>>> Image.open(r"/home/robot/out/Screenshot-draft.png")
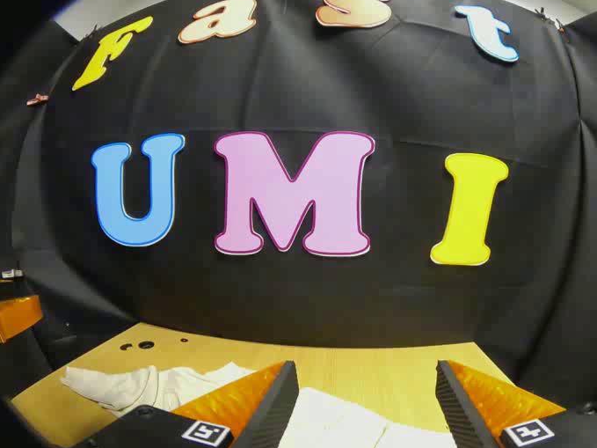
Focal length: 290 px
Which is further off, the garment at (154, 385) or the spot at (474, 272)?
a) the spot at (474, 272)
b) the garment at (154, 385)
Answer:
a
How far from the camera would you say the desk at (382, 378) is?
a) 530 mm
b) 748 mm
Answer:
a
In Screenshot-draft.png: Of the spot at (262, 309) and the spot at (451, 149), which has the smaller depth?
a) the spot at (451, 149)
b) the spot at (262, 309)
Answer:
a
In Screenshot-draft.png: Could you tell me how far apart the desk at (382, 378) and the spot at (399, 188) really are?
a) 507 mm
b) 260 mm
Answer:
a
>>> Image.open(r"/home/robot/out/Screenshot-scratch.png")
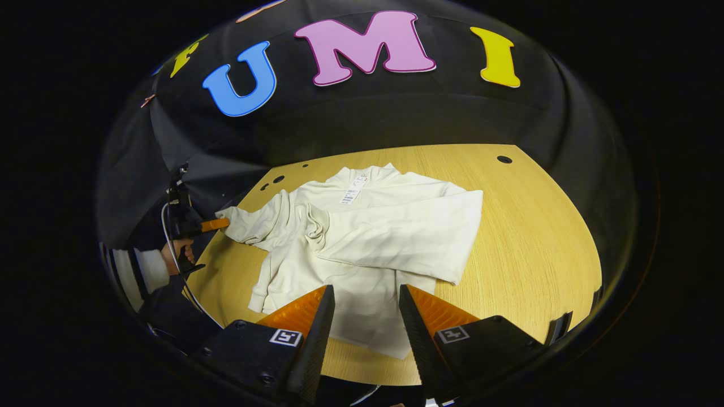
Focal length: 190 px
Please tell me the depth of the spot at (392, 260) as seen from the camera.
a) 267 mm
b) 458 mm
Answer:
a
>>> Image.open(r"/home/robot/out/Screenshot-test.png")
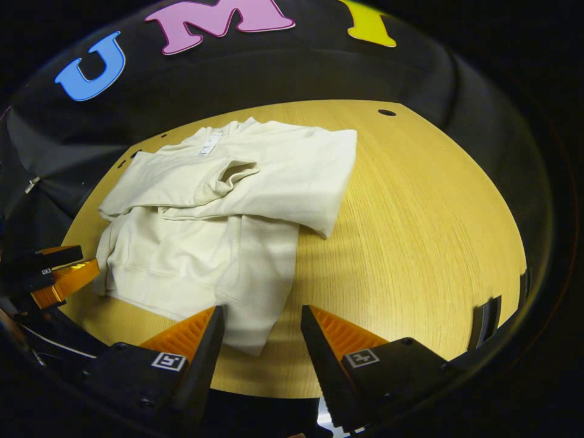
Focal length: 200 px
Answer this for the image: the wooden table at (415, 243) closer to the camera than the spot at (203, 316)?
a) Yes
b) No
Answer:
b
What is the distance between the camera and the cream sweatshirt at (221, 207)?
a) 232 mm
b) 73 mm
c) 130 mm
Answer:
a
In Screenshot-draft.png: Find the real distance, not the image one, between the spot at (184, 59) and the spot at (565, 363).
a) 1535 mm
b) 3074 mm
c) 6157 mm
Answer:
a
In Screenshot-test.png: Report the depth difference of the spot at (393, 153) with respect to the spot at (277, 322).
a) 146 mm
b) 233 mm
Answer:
a
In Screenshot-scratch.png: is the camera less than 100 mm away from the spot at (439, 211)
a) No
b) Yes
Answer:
a
